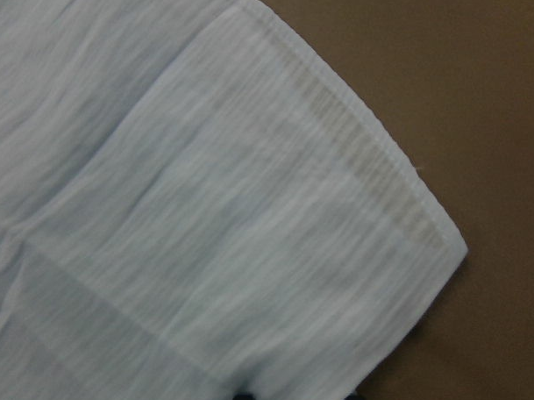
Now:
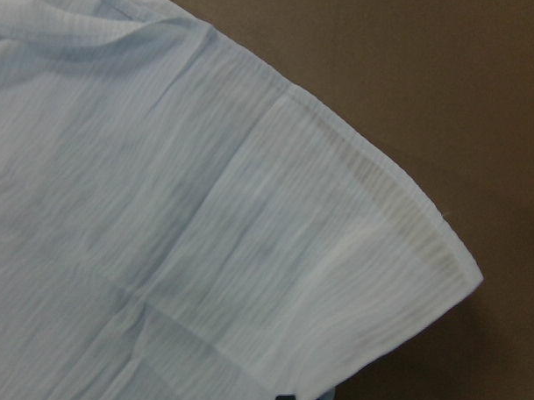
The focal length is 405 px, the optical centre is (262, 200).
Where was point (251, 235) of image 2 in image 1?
[174, 168]
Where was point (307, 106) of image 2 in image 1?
[260, 20]
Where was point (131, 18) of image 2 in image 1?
out of view
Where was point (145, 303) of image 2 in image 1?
[27, 243]
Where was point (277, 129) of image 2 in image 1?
[221, 43]
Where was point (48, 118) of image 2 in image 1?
out of view
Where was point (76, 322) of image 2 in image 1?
out of view
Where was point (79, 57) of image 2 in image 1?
out of view
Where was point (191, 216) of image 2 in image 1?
[101, 140]
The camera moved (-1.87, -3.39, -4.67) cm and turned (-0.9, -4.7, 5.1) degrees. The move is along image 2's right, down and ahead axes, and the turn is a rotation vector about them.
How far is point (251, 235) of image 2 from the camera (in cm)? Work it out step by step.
Match in image 1: (174, 168)
Lens distortion: small
Without the rotation = (174, 168) rotated by (0.9, 4.7, -5.1) degrees = (205, 168)
Disparity in y = 168 − 235 = -67 px
Pixels from centre = 168 − 200 = -32 px
Depth = (focal length × move down − pixels from centre × move ahead) ÷ disparity = (405 × (-3.39) − (-32) × (-4.67)) ÷ (-67) = (-1372.95 − 149.44) ÷ (-67) = -1522.39 ÷ (-67) = 22.7 cm
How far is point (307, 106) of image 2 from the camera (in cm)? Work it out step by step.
Match in image 1: (260, 20)
Lens distortion: small
Without the rotation = (260, 20) rotated by (0.9, 4.7, -5.1) degrees = (277, 12)
Disparity in y = 12 − 106 = -94 px
Pixels from centre = 12 − 200 = -188 px
Depth = (focal length × move down − pixels from centre × move ahead) ÷ disparity = (405 × (-3.39) − (-188) × (-4.67)) ÷ (-94) = (-1372.95 − 877.96) ÷ (-94) = -2250.91 ÷ (-94) = 23.9 cm
